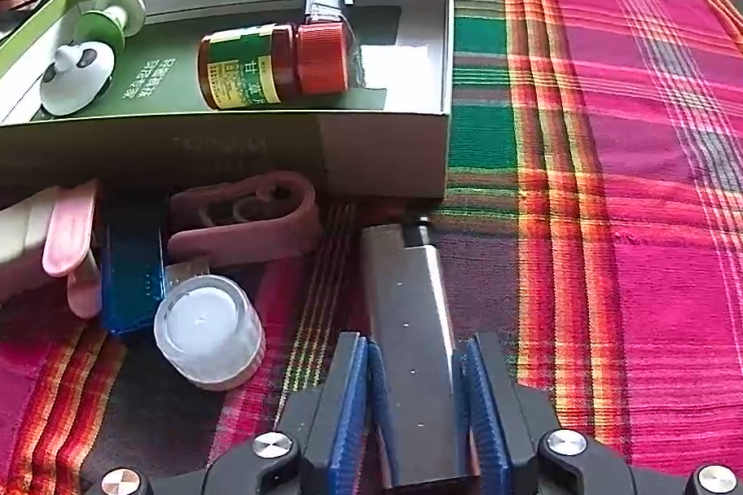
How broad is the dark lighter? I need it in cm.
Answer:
2
